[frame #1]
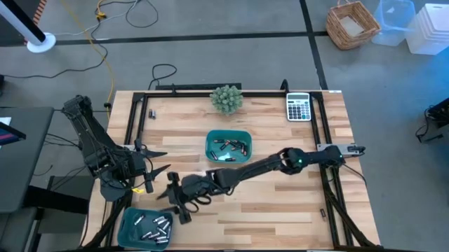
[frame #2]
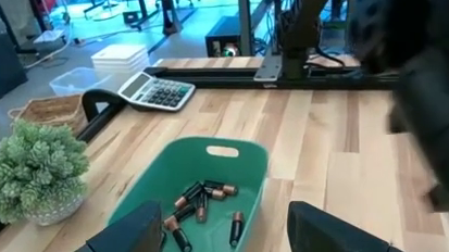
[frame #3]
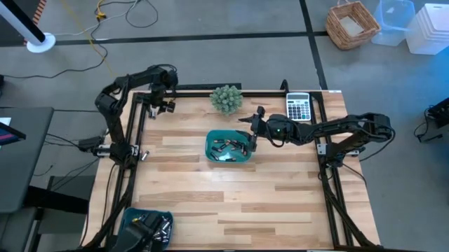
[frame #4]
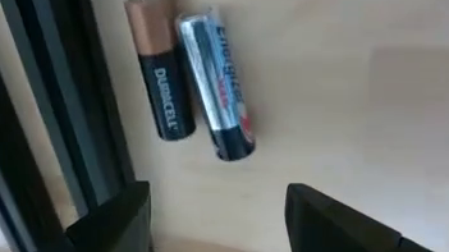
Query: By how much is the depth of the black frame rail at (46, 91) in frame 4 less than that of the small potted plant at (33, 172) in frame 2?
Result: 30.0 cm
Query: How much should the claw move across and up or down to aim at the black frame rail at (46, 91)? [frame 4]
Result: Left 6.0 cm, up 1.8 cm
